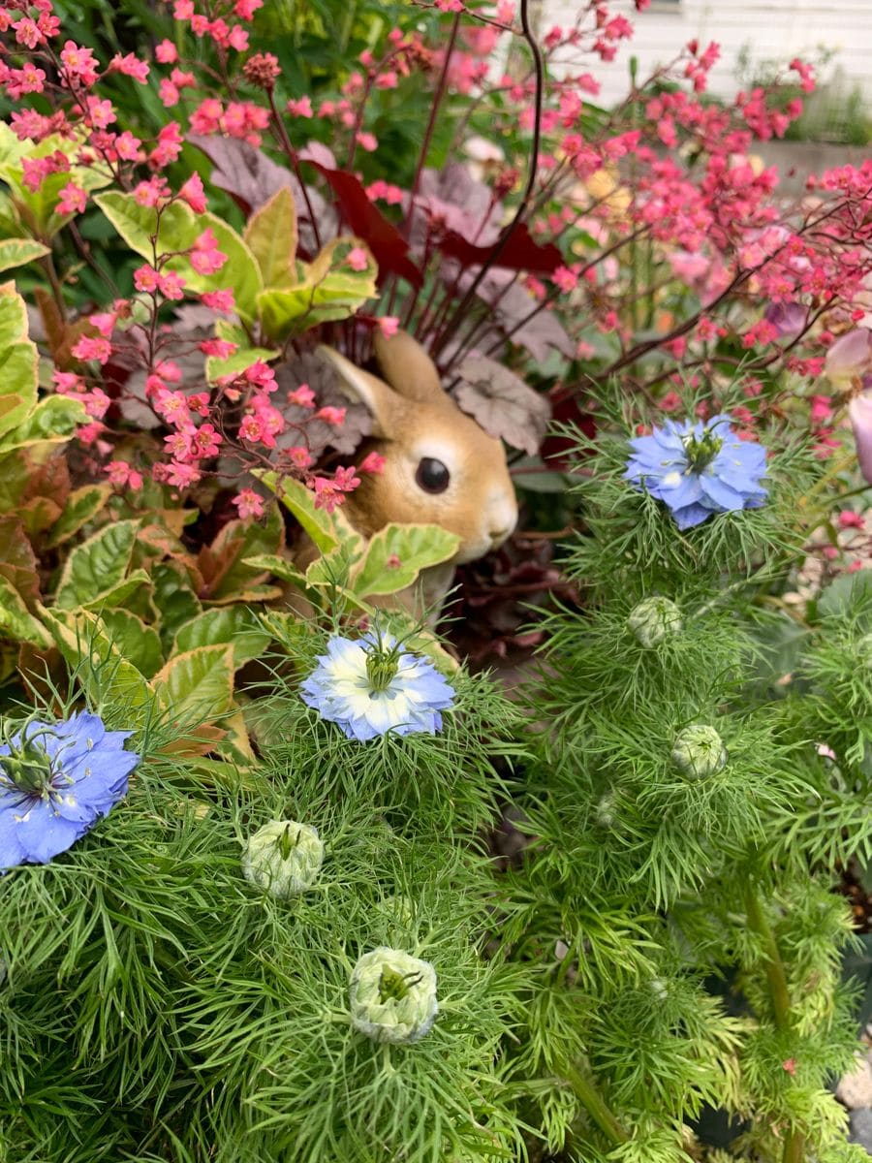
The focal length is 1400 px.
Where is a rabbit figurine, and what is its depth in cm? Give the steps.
Position in the image: (425, 464)
Endpoints: (379, 333), (463, 559)
Size in the image = √((463 - 379)² + (559 - 333)²) = 241 px
Physical size ≈ 8.6 cm
Depth = focal length · physical size / size in the image = 1400 · 8.6 / 241 = 50.0 cm
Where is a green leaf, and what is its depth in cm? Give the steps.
Position in the image: (184, 240)
Endpoints: (98, 194), (262, 289)
Size in the image = √((262 - 98)² + (289 - 194)²) = 190 px
Physical size ≈ 6.6 cm
Depth = focal length · physical size / size in the image = 1400 · 6.6 / 190 = 48.6 cm
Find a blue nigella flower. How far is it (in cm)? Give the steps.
Position in the image: (377, 688)
Endpoints: (309, 675), (452, 704)
Size in the image = √((452 - 309)² + (704 - 675)²) = 146 px
Physical size ≈ 3.8 cm
Depth = focal length · physical size / size in the image = 1400 · 3.8 / 146 = 36.4 cm
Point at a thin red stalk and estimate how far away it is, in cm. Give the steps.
Position in the image: (293, 162)
Endpoints: (267, 89), (320, 248)
Size in the image = √((320 - 267)² + (248 - 89)²) = 168 px
Physical size ≈ 6.1 cm
Depth = focal length · physical size / size in the image = 1400 · 6.1 / 168 = 50.8 cm
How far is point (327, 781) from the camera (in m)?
0.373
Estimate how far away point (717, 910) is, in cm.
46.2
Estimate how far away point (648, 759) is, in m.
0.407
